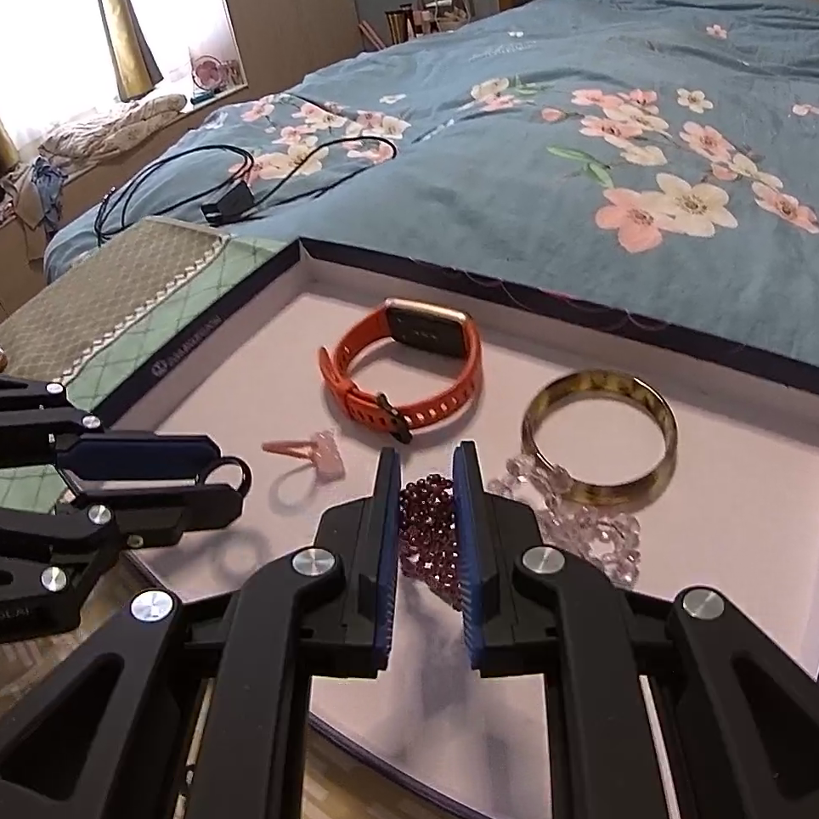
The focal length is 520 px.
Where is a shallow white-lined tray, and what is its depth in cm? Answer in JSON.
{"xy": [752, 511], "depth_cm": 15.7}
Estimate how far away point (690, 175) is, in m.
0.47
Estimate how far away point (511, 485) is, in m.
0.18
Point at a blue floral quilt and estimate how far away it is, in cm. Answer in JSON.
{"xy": [705, 159], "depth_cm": 50.0}
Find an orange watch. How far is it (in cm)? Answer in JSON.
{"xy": [426, 327], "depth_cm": 23.6}
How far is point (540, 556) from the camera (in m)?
0.08
